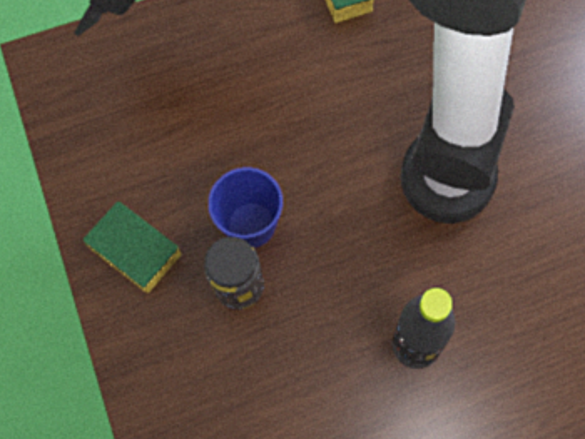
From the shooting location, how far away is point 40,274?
217.2 cm

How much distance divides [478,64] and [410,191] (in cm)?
36.1

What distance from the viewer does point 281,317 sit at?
119.5 centimetres

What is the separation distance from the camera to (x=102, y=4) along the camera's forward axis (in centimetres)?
110.6

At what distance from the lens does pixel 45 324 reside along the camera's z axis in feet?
7.019

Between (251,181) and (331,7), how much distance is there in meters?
0.287

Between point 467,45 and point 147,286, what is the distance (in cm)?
54.0

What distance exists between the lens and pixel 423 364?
3.740ft

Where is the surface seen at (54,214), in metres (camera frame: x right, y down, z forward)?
(-0.298, -0.008, 1.245)

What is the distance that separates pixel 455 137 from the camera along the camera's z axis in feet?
3.347

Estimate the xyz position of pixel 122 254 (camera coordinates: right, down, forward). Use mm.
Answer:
(-204, 41, 1193)

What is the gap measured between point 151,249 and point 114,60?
0.283 m

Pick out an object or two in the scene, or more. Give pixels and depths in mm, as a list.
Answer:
- jar [234, 272]: 1089 mm
- sponge [132, 246]: 1195 mm
- bottle [423, 329]: 1009 mm

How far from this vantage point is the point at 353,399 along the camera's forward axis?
1163 mm

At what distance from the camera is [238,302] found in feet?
3.804
